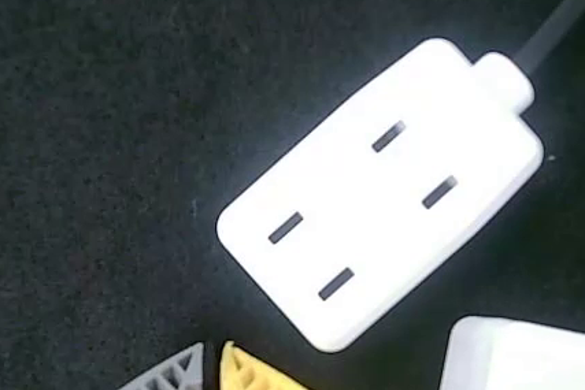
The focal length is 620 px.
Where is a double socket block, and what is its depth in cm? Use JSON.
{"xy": [380, 214], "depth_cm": 9.7}
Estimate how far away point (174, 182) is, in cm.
12.0
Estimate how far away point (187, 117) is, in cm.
11.9
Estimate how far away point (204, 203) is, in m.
0.120
